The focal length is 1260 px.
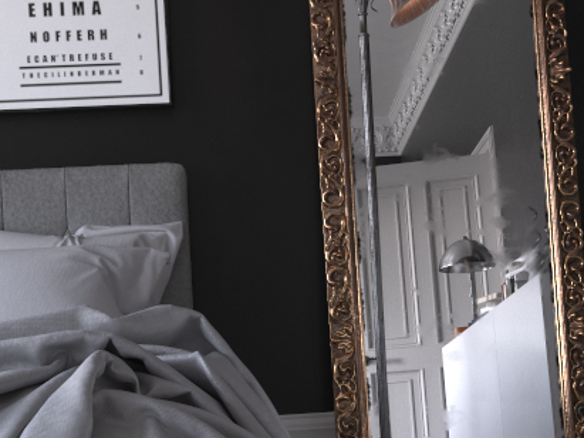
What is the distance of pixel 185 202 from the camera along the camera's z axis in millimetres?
4698

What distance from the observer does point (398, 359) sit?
184 inches

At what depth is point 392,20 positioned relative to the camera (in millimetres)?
4873

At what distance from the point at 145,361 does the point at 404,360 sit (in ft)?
8.14

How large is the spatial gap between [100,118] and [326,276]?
3.44 ft

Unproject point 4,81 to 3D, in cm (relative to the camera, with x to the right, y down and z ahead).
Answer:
(-107, -51, 477)

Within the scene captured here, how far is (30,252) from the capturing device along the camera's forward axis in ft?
13.7

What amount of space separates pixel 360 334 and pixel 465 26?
1253mm

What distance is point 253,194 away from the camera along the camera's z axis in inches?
191

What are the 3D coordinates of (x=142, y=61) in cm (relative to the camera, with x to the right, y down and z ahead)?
(-56, -59, 481)

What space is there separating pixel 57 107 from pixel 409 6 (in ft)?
4.55

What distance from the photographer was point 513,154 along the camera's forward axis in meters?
4.82

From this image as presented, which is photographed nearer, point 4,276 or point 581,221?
point 4,276

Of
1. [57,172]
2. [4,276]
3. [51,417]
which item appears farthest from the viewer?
[57,172]

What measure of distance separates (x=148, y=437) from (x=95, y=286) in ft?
6.71

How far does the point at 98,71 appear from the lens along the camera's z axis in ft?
15.7

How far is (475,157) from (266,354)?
3.59 feet

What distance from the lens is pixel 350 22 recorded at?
15.9 feet

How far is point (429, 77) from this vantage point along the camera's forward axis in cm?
485

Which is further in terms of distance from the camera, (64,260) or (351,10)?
(351,10)

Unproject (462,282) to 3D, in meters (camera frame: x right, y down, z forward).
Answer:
(0.64, 0.24, 4.74)

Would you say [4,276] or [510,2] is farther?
[510,2]

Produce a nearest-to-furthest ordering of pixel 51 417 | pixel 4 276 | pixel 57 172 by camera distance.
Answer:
1. pixel 51 417
2. pixel 4 276
3. pixel 57 172
